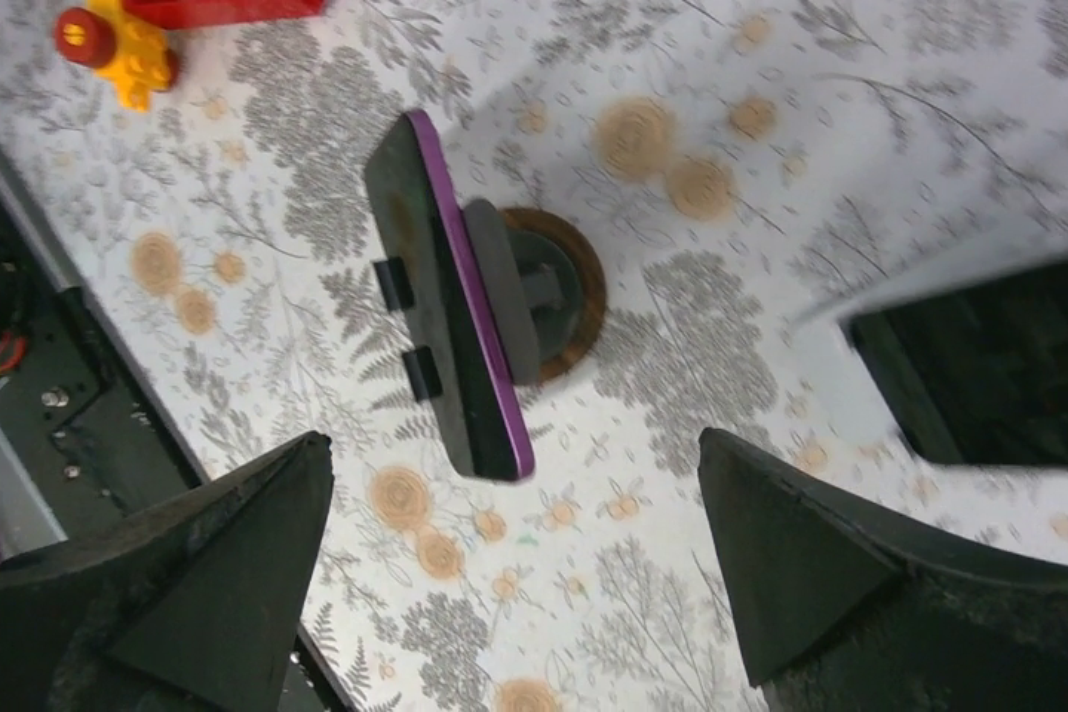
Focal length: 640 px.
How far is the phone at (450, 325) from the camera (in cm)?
24.7
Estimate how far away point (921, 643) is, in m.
0.066
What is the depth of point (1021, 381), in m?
0.199
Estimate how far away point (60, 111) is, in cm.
40.7
